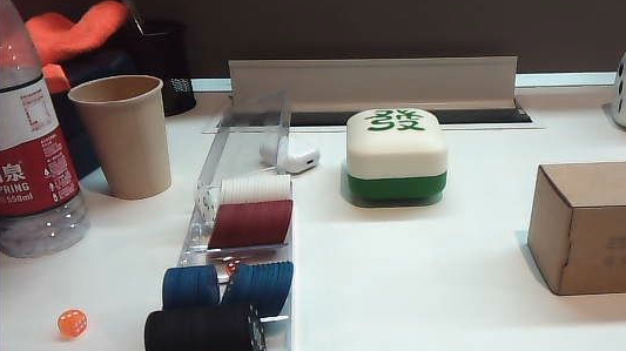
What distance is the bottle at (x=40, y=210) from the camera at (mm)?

Around 385 mm.

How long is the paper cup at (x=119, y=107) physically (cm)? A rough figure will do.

Around 11 cm.

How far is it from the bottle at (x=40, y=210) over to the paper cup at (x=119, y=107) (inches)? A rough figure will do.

Around 4 in.

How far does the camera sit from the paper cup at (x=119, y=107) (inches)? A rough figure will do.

Around 17 in.

